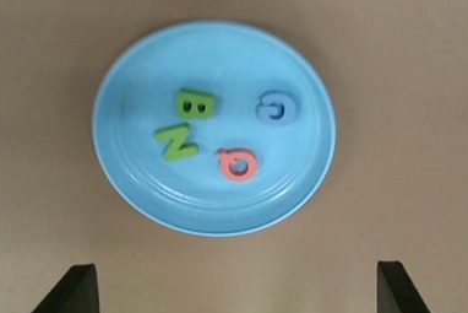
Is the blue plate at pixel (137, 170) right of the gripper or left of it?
left
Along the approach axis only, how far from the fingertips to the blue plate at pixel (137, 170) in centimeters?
25
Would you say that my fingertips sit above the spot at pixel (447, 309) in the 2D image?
yes
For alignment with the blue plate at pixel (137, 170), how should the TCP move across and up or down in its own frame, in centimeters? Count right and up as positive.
[-10, -3]
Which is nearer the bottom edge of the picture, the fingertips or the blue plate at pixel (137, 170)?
the fingertips
